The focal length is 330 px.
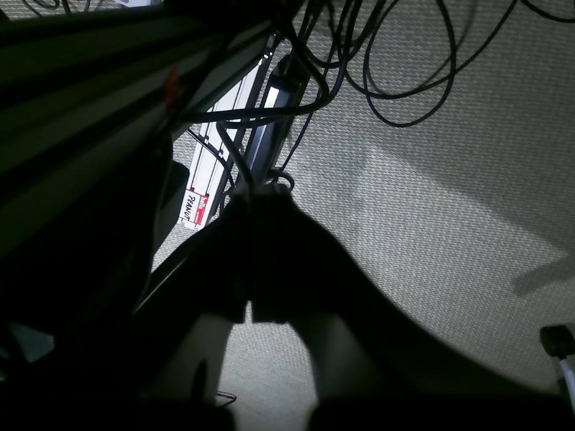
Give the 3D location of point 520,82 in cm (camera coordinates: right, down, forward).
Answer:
(33.5, -19.2, 49.3)

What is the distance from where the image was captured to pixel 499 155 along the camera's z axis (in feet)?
1.81

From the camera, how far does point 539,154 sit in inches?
21.49

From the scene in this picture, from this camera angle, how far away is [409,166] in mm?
578

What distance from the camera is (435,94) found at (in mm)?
513

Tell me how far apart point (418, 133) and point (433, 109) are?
42 mm

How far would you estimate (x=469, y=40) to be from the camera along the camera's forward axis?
476 millimetres

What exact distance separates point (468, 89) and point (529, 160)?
16.4 centimetres

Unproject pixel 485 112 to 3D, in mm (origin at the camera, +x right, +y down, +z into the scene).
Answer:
(300, -157, 519)

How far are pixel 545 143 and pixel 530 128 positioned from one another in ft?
0.13

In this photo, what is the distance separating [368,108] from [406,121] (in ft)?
0.21

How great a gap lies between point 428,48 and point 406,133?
0.406ft

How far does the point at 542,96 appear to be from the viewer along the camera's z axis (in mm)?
501

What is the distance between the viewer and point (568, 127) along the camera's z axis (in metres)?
0.52

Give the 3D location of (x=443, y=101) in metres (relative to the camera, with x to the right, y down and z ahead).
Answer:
(0.236, -0.174, 0.515)

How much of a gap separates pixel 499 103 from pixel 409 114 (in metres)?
0.12

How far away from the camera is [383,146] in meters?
0.56

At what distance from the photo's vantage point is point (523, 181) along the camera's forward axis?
0.57 meters
